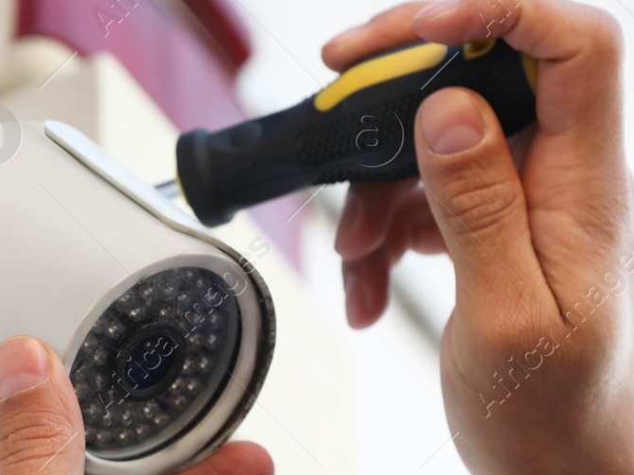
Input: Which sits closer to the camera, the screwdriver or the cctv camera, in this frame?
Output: The cctv camera is the nearer one.
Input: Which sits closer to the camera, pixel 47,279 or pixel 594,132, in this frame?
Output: Pixel 47,279 is the nearer one.
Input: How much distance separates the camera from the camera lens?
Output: The camera lens sits about 13.6 inches away.
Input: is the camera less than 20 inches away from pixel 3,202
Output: yes
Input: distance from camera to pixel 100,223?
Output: Roughly 12.2 inches.
